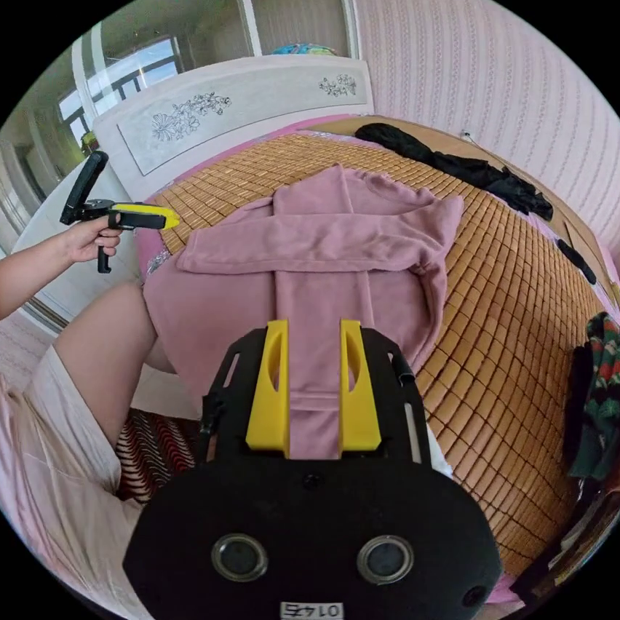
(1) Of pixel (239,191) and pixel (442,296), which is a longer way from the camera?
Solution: pixel (239,191)
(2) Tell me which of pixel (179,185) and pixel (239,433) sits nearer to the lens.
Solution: pixel (239,433)
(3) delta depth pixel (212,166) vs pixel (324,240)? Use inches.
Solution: 15.5 inches
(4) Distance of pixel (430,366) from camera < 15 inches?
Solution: yes
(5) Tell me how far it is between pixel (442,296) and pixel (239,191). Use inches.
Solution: 23.3 inches
